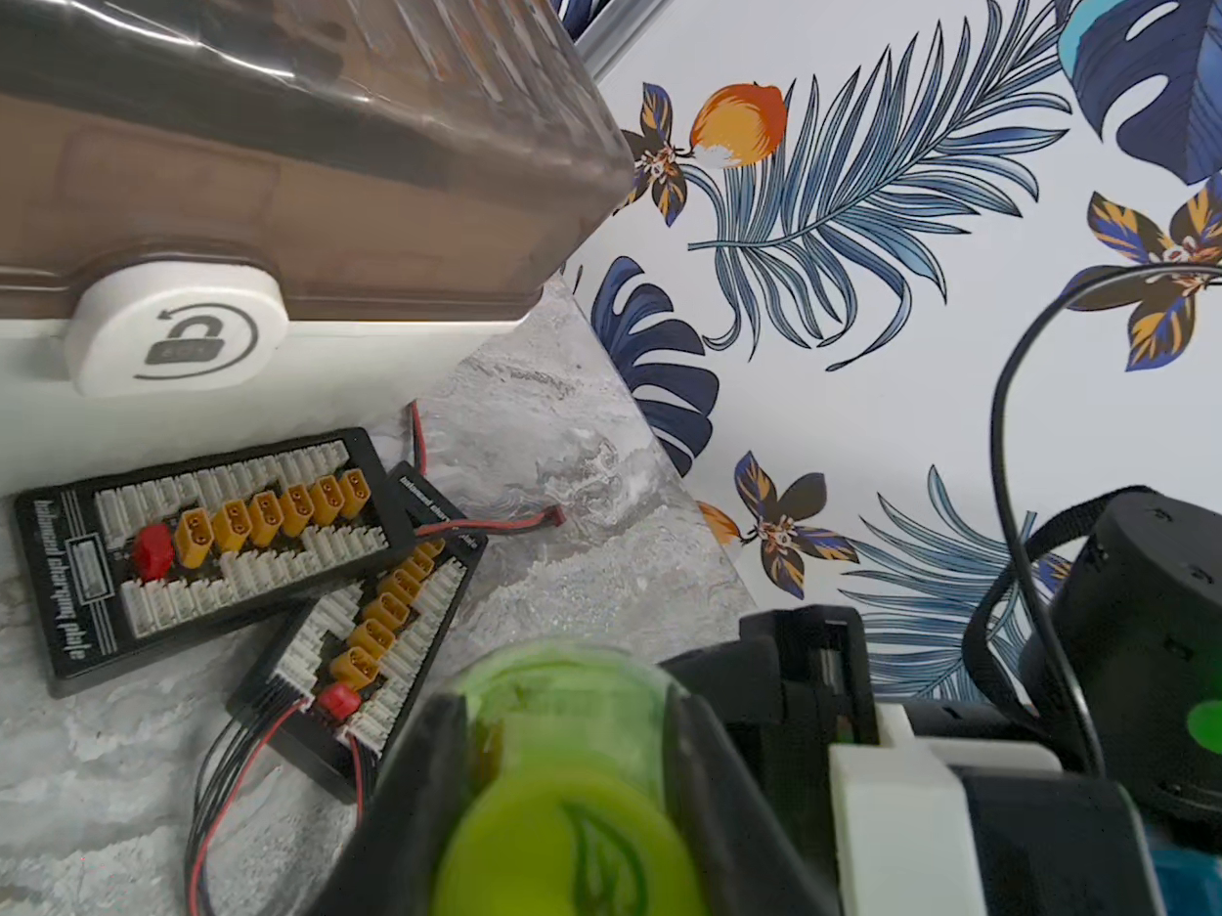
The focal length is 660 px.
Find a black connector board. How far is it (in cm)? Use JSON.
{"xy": [171, 553], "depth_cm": 25.2}
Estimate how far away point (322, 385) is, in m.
0.278
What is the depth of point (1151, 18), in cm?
44.2
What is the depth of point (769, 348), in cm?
61.5
